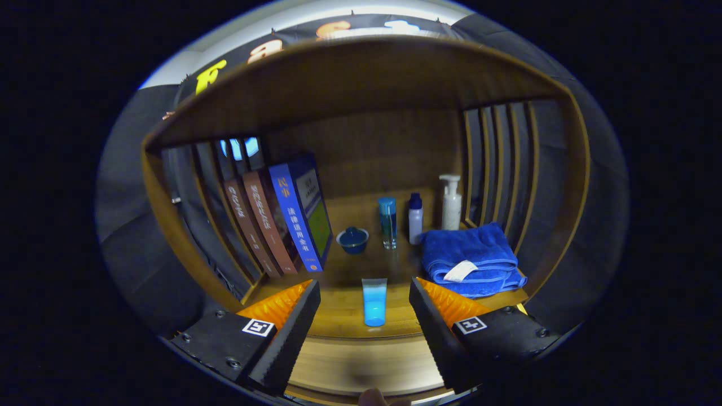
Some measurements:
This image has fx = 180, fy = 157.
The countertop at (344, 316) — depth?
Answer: 10.4 inches
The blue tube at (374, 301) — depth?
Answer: 10.6 inches
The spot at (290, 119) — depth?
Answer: 12.4 inches
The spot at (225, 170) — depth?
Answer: 10.9 inches
